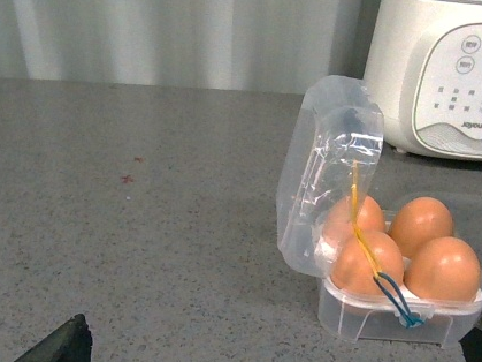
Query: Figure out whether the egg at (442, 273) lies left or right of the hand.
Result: Right, no doubt.
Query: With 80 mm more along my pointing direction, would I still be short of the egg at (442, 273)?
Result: Yes.
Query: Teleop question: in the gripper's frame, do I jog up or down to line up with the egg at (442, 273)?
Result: You'd move down.
